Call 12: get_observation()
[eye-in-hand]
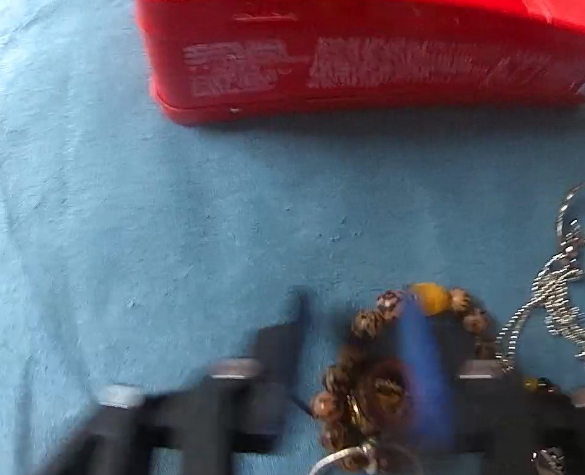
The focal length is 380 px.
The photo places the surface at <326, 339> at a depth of 13.2 cm.
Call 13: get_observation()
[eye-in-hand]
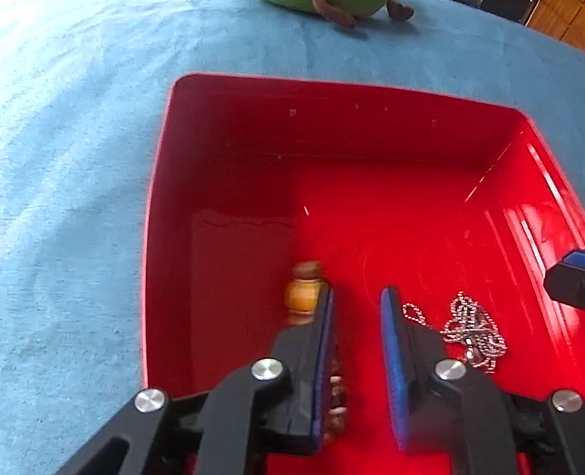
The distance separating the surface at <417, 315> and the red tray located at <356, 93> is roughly 12.8 cm.
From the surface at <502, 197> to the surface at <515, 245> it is 3.6 cm.
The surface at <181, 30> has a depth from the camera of 30.1 cm.
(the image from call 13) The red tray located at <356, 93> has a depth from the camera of 19.8 cm.
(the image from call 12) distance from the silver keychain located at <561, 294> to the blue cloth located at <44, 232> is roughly 22.5 cm
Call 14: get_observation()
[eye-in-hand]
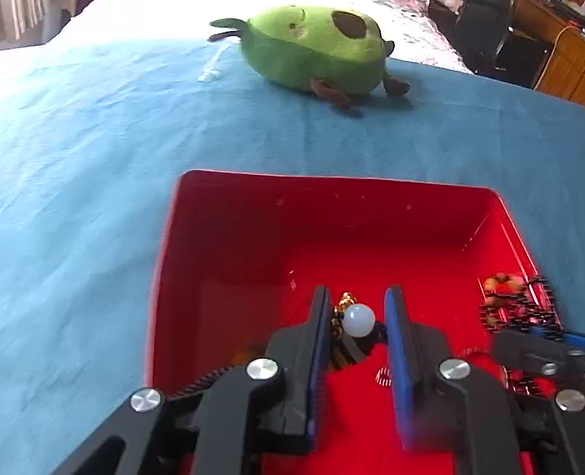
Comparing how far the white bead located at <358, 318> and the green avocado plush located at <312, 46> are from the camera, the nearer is the white bead.
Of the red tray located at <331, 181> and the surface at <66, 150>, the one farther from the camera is the surface at <66, 150>.
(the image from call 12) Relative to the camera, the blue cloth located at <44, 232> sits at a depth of 12.8 cm.
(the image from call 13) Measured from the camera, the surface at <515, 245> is 22.5 cm away.
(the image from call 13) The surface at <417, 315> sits 20.0 cm from the camera.
